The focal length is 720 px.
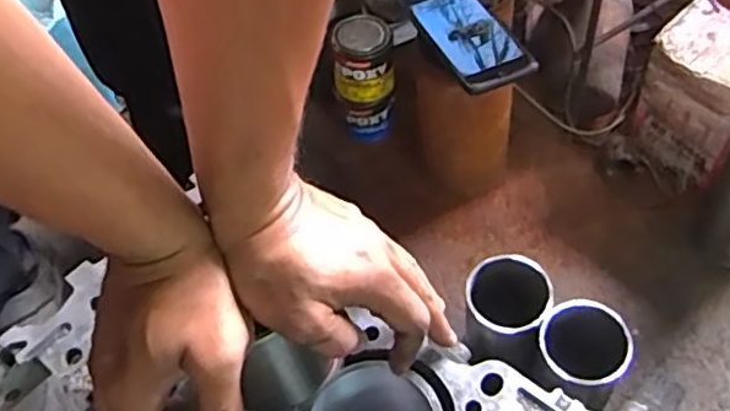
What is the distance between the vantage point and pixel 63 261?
0.86 metres

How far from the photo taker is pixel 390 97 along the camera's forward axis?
0.88 metres

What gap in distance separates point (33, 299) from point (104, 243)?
0.47 metres

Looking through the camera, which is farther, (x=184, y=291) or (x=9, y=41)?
(x=184, y=291)

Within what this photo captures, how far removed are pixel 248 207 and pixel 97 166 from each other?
2.61 inches

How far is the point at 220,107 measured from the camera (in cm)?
30.5

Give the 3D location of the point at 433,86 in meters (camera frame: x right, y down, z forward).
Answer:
(0.073, -0.123, 0.738)

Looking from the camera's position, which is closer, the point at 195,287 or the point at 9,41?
the point at 9,41

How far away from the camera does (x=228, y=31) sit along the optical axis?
0.901 feet

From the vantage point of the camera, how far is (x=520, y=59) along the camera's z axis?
2.255 feet

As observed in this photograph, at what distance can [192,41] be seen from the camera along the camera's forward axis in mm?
293

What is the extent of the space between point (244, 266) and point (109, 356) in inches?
2.96

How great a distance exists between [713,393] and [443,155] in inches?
15.26

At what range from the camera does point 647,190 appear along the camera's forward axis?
823 millimetres

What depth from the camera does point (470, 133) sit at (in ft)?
2.48

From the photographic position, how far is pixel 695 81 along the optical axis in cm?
72.6

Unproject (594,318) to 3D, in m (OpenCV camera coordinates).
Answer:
(0.204, 0.100, 0.620)

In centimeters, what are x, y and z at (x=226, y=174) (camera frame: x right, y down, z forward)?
(-6.1, -1.4, 32.7)

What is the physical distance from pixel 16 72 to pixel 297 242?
14.6 centimetres

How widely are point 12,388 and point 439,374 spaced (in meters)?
0.28
